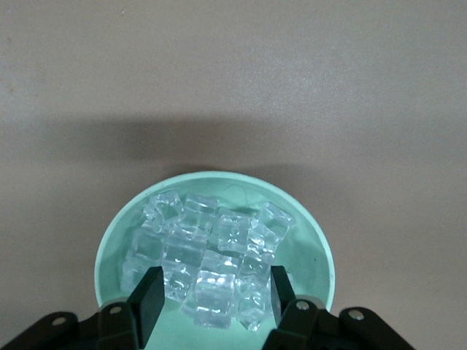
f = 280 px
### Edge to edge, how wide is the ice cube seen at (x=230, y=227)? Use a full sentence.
The ice cube seen at (x=230, y=227) has a width of 23 mm.

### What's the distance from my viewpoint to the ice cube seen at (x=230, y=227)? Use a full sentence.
The ice cube seen at (x=230, y=227) sits 187 mm from the camera.

